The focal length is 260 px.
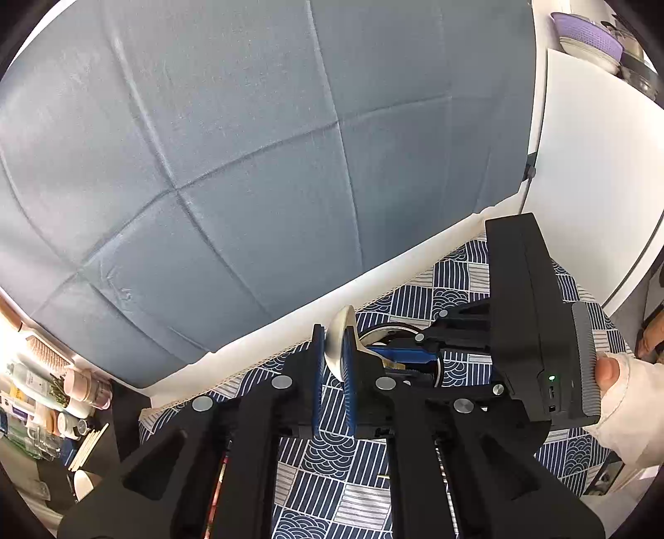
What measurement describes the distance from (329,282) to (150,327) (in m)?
0.329

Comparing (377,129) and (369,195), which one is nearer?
(377,129)

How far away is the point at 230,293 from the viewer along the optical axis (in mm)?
373

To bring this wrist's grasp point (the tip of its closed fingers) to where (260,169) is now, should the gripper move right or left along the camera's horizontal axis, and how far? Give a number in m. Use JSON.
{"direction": "left", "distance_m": 0.081}

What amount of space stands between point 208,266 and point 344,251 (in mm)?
221

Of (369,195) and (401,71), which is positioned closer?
(401,71)

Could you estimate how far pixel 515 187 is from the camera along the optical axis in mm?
577

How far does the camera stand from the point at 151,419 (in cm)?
35.7

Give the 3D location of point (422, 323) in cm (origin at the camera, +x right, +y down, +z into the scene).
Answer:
(16.2, 9.5, 42.4)

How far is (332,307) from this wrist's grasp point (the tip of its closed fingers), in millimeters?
354

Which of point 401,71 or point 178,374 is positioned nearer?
point 401,71

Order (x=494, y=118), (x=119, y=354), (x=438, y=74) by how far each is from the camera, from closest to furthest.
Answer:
(x=438, y=74), (x=119, y=354), (x=494, y=118)

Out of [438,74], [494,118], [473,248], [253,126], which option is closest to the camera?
[253,126]

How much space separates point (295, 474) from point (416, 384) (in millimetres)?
295

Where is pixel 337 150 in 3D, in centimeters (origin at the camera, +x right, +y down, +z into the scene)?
(0.8, -15.1, 29.9)

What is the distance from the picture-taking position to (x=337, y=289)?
0.494 metres

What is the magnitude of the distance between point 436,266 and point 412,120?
296 millimetres

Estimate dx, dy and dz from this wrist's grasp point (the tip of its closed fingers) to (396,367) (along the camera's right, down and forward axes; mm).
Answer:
(52, 42, 55)

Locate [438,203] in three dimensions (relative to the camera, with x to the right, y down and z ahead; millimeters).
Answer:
(214, -132, 465)

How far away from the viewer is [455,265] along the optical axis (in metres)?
0.483

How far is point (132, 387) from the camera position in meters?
0.401

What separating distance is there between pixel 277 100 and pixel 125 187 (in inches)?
7.56

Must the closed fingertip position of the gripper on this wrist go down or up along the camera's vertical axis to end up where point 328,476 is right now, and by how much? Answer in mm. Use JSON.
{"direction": "down", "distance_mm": 268}

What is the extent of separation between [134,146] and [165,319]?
0.267 metres

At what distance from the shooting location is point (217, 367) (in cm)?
44.3

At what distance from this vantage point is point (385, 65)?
24.1 centimetres

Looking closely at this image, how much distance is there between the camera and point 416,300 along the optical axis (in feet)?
1.491
